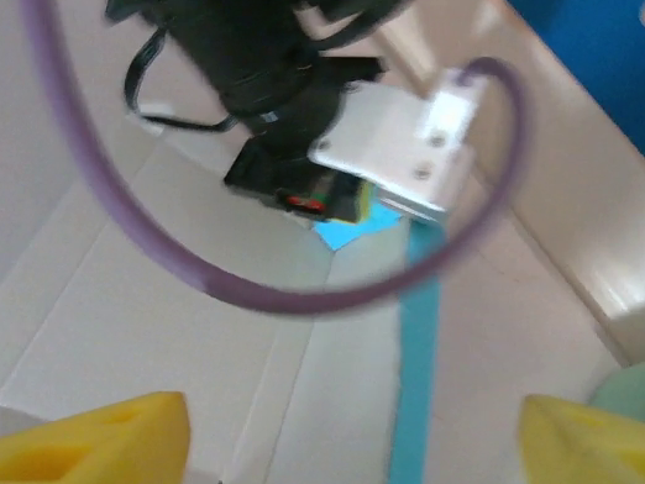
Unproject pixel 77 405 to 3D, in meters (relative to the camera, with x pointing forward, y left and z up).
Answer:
(0.291, 0.144, -0.096)

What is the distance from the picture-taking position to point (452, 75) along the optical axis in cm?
22.3

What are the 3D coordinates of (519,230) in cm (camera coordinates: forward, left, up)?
(52.9, -22.0, 1.3)

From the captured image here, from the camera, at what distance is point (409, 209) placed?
0.255 metres

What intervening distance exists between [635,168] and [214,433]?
1.412 feet

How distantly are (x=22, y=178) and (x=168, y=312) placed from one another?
0.462 ft

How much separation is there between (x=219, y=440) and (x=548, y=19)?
0.466m

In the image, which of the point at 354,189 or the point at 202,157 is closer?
the point at 354,189

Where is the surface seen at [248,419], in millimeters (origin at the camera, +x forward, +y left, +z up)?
(321, 48, -116)

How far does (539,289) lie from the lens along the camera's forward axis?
47.6 centimetres

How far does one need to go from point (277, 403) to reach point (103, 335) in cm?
12.1

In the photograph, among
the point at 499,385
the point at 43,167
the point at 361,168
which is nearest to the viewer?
the point at 361,168

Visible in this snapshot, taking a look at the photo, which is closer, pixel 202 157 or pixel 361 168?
pixel 361 168

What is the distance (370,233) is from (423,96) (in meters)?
0.256

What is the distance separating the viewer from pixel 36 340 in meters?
0.302

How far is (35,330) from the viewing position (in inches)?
11.98

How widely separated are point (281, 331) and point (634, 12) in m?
0.398

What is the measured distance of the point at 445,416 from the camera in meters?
0.370

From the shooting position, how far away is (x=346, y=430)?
33.9 cm

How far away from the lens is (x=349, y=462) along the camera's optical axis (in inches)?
12.93

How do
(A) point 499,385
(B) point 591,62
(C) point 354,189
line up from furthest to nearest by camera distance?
(B) point 591,62, (A) point 499,385, (C) point 354,189

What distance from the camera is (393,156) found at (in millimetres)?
242

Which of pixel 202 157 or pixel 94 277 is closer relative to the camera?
pixel 94 277
